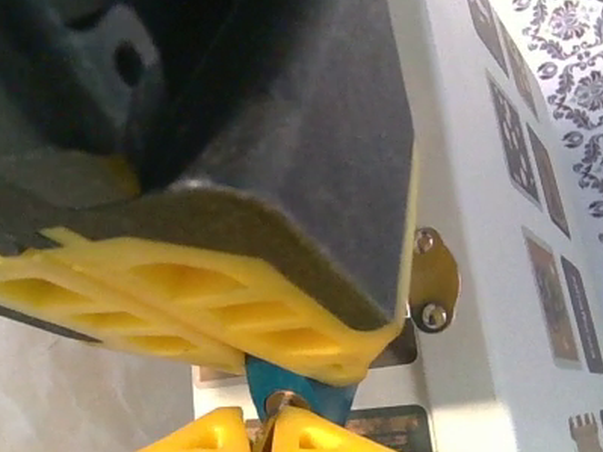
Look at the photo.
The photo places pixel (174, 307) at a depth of 6.5 centimetres.
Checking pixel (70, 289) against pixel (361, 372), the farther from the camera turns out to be pixel (361, 372).
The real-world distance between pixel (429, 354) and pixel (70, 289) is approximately 8.1 centimetres.
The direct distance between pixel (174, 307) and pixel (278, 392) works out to 3.3 centimetres.
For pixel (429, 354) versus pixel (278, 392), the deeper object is pixel (429, 354).
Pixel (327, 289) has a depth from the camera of 5.8 centimetres.
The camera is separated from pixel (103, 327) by 7.7 centimetres.
